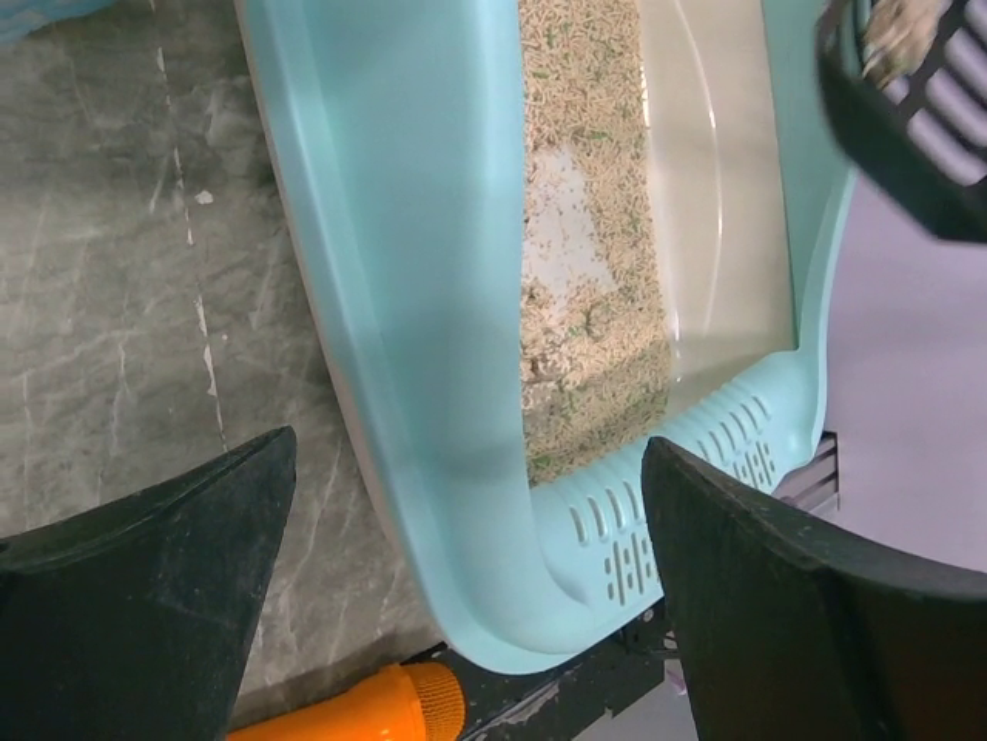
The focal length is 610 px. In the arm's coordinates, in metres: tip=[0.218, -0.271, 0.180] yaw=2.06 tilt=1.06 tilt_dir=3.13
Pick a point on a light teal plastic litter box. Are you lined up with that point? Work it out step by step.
Light teal plastic litter box: at (392, 101)
Where the gripper would land if lowered straight down: (241, 406)
Error right in the image ≈ -0.007 m (measured parallel to the ground, though from here the point appears right of the landing spot)
Error up in the image ≈ 0.091 m
Image right, in the arm's axes = (cos(yaw), sin(yaw)) = (cos(2.06), sin(2.06)) = (-0.470, 0.883)
Image up, in the arm's axes = (-sin(yaw), cos(yaw)) = (-0.883, -0.470)
Move = error right × image right + error up × image up = -0.007 × (-0.470, 0.883) + 0.091 × (-0.883, -0.470) = (-0.077, -0.049) m
Target = tip + move = (0.218, -0.271) + (-0.077, -0.049) = (0.141, -0.320) m
Distance to move = √((-0.077)² + (-0.049)²) = 0.091 m
Lined up (within 0.02 m)? 0.091 ≥ 0.02, so no
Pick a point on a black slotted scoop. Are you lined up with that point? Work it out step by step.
Black slotted scoop: at (910, 127)
Where the gripper would land if lowered straight down: (241, 406)
Error right in the image ≈ 0.118 m
Error up in the image ≈ 0.092 m
Image right, in the arm's axes = (cos(yaw), sin(yaw)) = (cos(2.06), sin(2.06)) = (-0.470, 0.883)
Image up, in the arm's axes = (-sin(yaw), cos(yaw)) = (-0.883, -0.470)
Move = error right × image right + error up × image up = 0.118 × (-0.470, 0.883) + 0.092 × (-0.883, -0.470) = (-0.137, 0.061) m
Target = tip + move = (0.218, -0.271) + (-0.137, 0.061) = (0.081, -0.210) m
Distance to move = √((-0.137)² + 0.061²) = 0.150 m
Lined up (within 0.02 m)? 0.150 ≥ 0.02, so no
